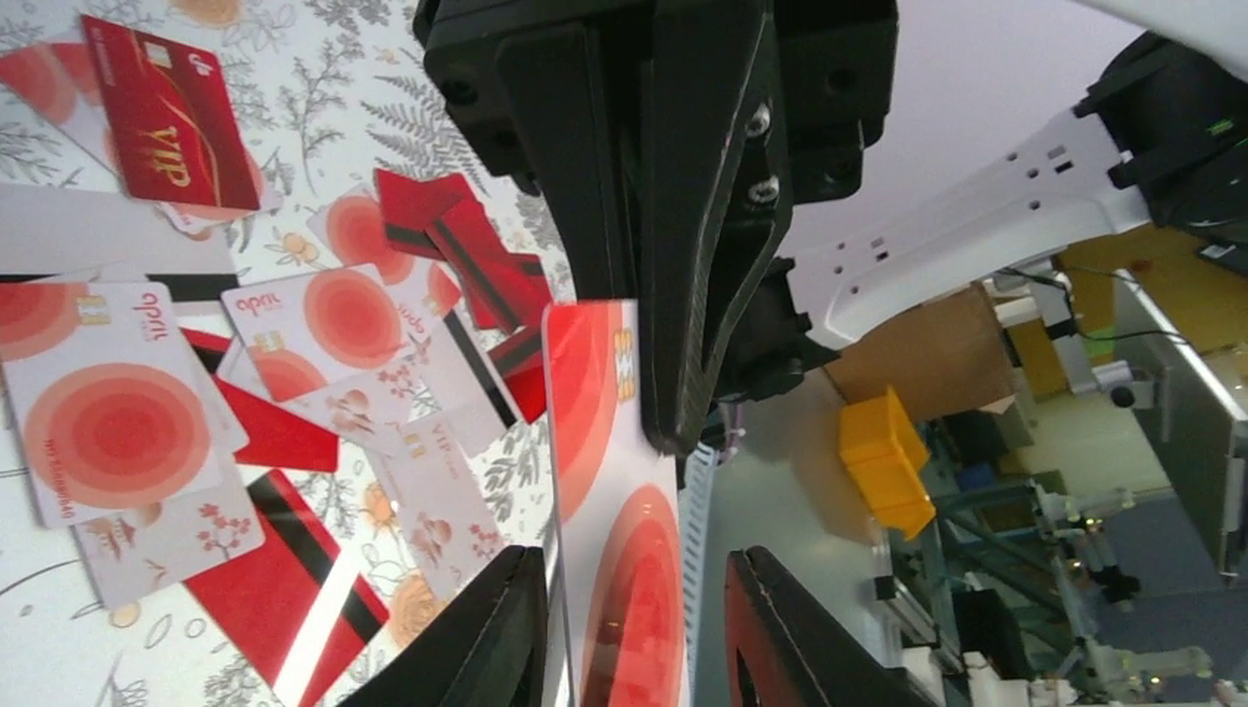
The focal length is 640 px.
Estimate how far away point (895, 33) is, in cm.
12.8
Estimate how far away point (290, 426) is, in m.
0.28
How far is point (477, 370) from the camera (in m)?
0.38
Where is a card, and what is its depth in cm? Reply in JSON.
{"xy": [115, 427], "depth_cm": 22.7}
